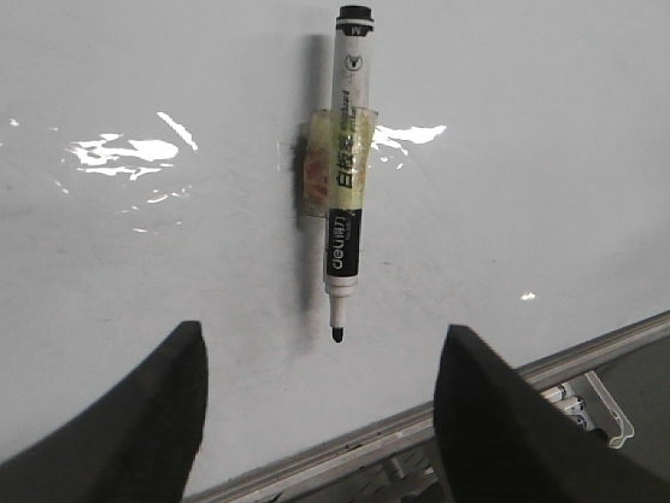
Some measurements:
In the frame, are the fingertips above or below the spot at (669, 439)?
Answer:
above
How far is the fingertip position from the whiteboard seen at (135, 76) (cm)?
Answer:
13.8 centimeters
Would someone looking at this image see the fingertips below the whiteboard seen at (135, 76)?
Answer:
yes
